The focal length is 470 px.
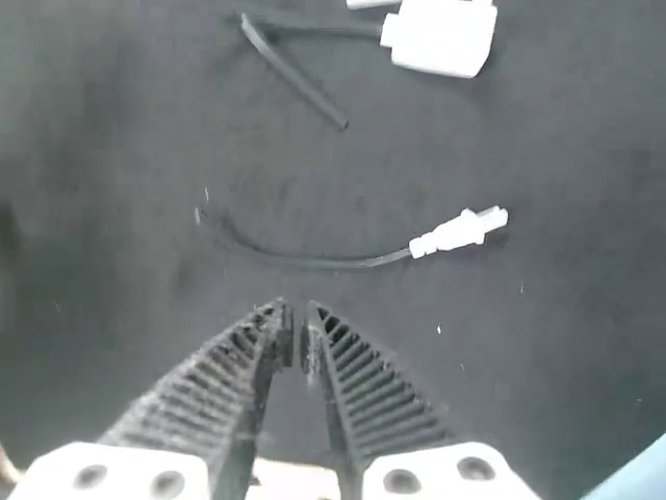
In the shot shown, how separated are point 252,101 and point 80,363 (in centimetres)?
17.7

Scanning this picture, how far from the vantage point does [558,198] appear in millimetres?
267

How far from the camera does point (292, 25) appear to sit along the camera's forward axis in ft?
0.844

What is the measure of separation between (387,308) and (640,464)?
0.587 ft

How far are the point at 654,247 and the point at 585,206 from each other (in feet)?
0.153

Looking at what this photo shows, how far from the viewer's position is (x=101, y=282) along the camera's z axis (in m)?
0.267

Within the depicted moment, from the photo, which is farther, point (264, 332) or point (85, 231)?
point (85, 231)

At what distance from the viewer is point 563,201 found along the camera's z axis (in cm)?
26.7

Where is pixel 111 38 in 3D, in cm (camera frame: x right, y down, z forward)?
(-11.6, -11.1, 25.6)

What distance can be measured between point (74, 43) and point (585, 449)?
1.213ft

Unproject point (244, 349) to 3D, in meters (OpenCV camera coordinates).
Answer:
(-0.019, 0.024, 0.107)

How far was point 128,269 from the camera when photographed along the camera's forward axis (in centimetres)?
26.7

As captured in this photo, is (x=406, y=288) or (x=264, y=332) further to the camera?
(x=406, y=288)

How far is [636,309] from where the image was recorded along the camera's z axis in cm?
27.3

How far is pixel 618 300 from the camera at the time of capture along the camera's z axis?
0.272m

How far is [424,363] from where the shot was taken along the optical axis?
0.901ft

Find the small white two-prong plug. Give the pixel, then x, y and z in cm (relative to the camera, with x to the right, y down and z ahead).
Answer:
(458,231), at (7.4, -0.6, 26.7)
